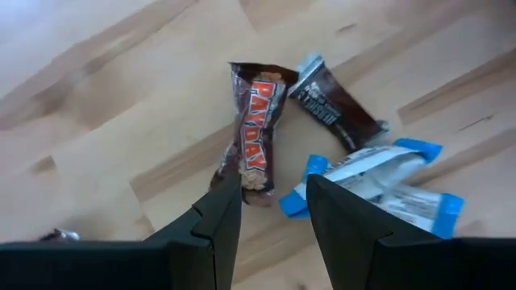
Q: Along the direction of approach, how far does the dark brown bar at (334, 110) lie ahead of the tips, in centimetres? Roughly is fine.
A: 6 cm forward.
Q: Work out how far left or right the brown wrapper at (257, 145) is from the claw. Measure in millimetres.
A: Close to 10 mm to the left.
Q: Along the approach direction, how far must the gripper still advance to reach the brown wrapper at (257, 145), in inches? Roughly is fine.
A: About 2 in, forward only.
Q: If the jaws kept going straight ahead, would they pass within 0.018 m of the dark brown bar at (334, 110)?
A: No
